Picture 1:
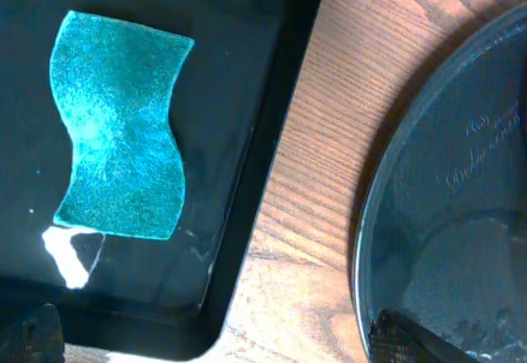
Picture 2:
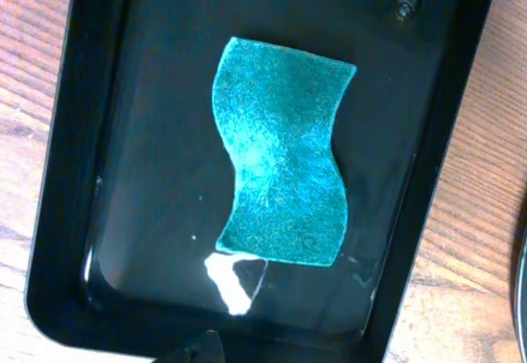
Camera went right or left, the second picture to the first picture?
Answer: Right
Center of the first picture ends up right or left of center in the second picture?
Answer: Right
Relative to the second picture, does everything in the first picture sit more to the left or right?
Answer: Left
